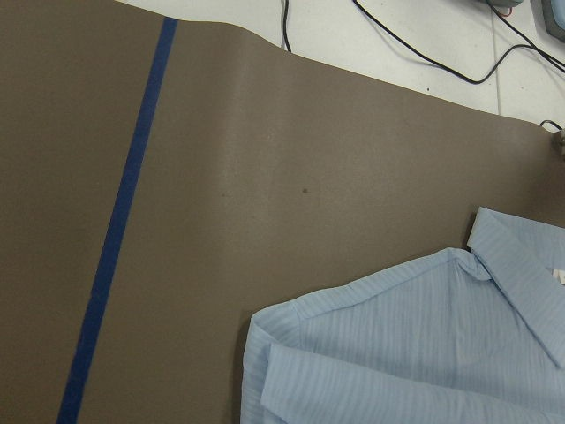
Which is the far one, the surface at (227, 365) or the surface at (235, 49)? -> the surface at (235, 49)
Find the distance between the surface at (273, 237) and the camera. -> 286 mm
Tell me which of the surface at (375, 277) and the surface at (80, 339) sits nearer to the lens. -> the surface at (80, 339)
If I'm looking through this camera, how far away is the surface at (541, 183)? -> 374 mm
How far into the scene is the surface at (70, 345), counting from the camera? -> 231 mm
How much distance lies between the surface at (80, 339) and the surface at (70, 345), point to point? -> 6 mm
